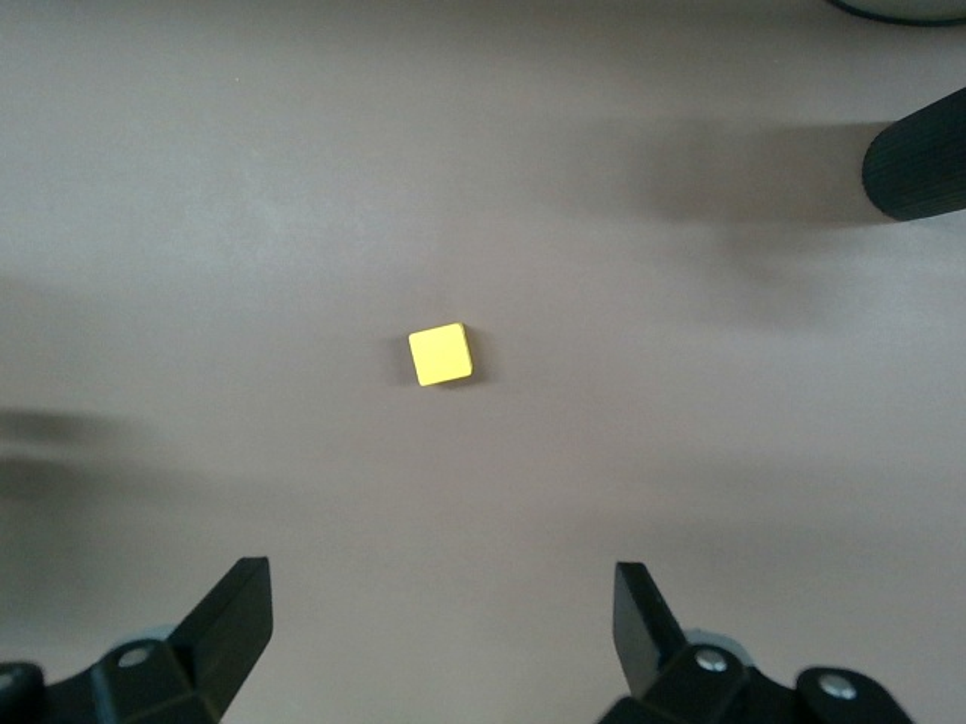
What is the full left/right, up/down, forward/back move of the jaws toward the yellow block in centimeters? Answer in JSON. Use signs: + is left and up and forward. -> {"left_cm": 2.7, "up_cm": 2.8, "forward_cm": 38.1}
